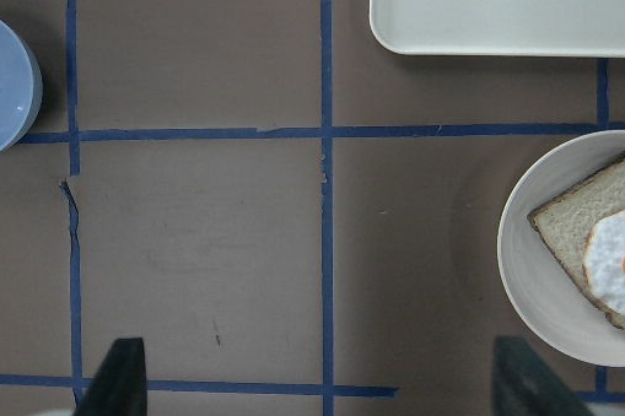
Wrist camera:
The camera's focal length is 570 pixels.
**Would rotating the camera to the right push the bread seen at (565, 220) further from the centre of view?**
no

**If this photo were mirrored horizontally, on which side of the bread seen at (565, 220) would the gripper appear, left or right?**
right

